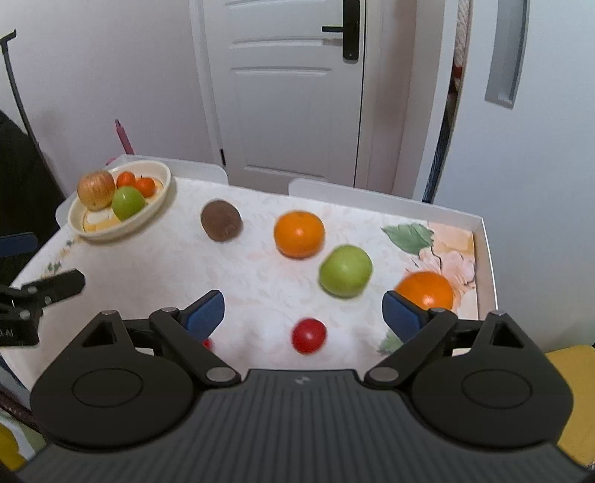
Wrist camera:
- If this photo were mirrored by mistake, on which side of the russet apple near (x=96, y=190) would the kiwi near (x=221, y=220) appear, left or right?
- Left
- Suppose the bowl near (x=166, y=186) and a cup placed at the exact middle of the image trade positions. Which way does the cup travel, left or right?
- Left
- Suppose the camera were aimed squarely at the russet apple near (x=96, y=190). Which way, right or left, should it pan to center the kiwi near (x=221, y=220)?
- Right
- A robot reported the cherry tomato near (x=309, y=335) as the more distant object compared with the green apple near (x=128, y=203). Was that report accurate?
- No
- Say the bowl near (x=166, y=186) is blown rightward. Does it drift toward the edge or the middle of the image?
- The middle
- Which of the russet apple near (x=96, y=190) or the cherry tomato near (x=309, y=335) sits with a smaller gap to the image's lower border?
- The cherry tomato
